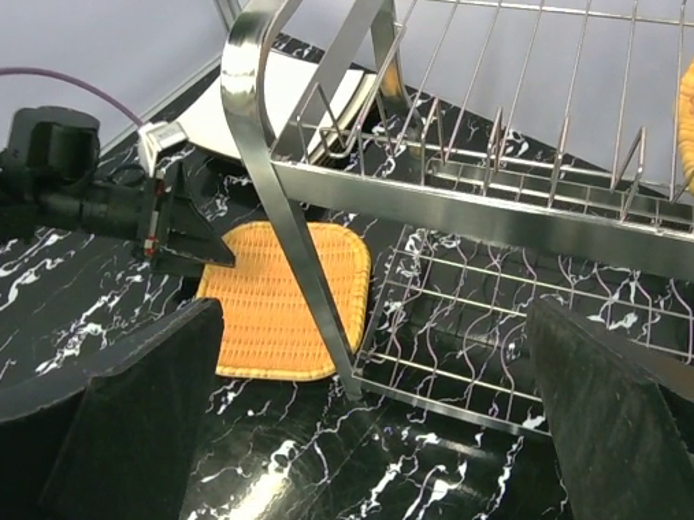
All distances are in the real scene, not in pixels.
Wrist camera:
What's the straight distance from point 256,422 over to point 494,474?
24.8 cm
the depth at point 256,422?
57.7 cm
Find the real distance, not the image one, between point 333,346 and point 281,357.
14.0 cm
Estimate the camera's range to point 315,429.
56.3 cm
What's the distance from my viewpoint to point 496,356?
57.0 cm
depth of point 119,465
9.5 cm
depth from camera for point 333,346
47.1 cm
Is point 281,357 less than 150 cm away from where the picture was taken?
yes
